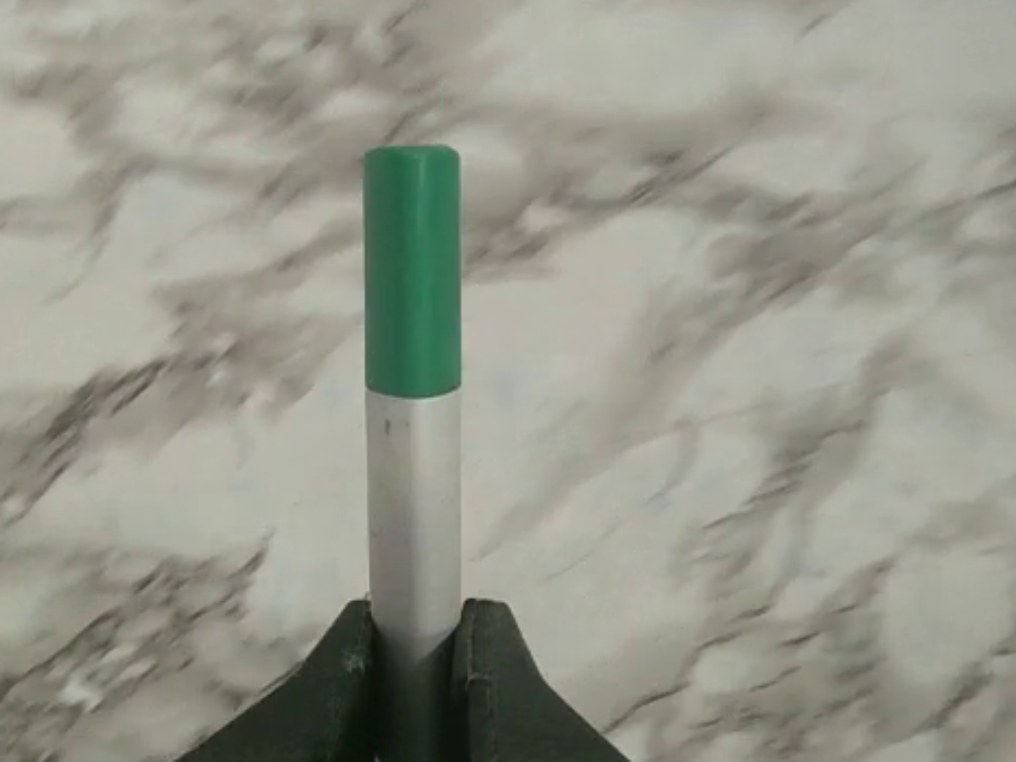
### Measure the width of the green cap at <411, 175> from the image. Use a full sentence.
The breadth of the green cap at <411, 175> is about 1.1 cm.

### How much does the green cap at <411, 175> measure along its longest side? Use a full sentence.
A ruler laid along the green cap at <411, 175> would read about 2.9 cm.

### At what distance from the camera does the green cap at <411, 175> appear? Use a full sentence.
Measured from the camera, the green cap at <411, 175> is 10.8 cm away.

